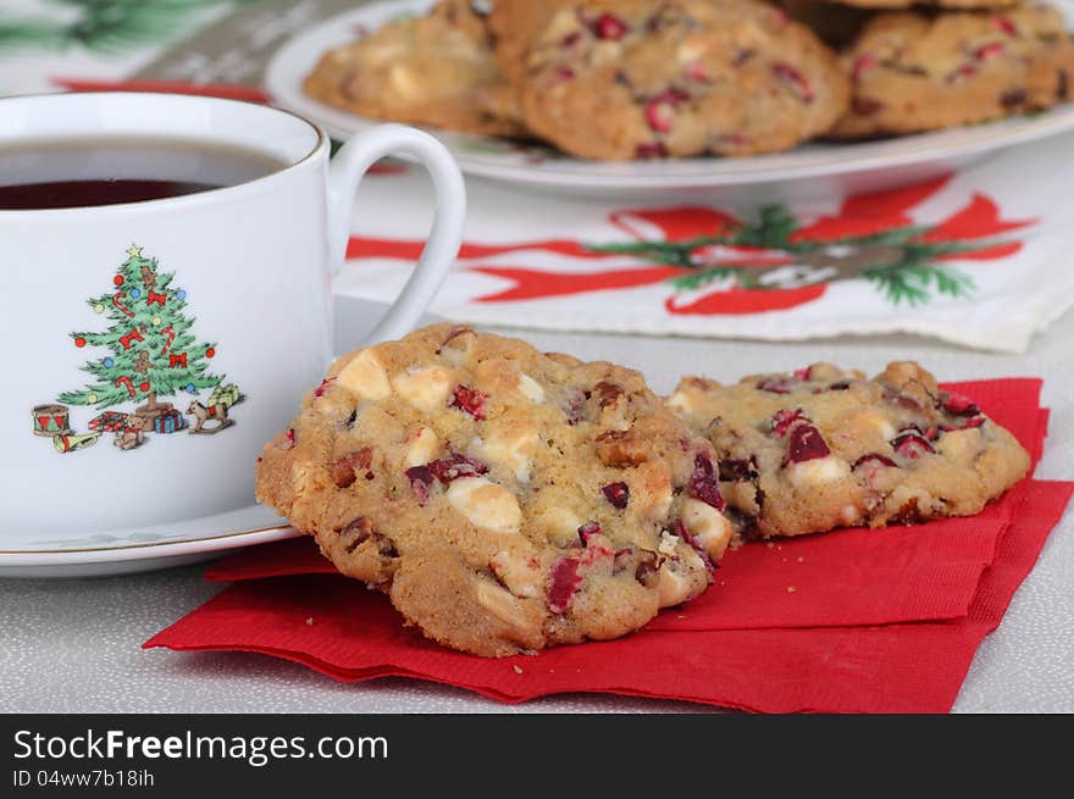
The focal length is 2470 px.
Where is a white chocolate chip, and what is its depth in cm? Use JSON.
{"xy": [486, 504], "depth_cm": 40.2}
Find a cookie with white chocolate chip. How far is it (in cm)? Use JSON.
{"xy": [502, 489], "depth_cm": 40.4}
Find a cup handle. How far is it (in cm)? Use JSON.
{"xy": [441, 222], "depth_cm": 47.3}
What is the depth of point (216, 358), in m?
0.428
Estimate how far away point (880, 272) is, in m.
0.600
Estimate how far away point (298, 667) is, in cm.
41.1
